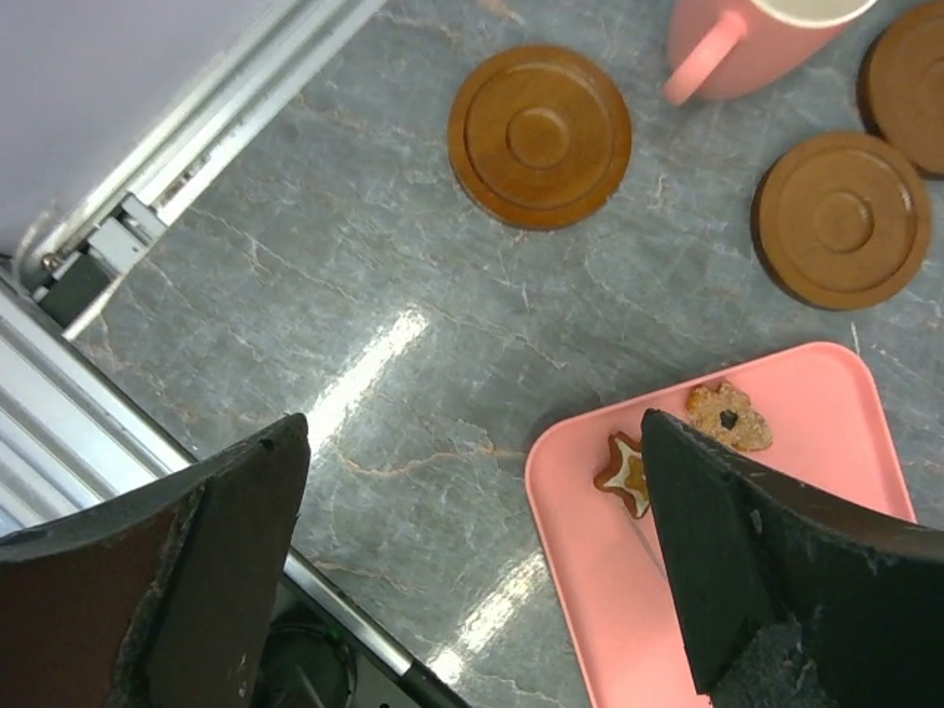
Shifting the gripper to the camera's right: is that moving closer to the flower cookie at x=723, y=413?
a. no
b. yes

b.

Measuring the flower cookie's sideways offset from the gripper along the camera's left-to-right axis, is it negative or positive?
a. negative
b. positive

b.

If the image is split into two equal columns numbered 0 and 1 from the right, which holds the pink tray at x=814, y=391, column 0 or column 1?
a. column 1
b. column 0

b.

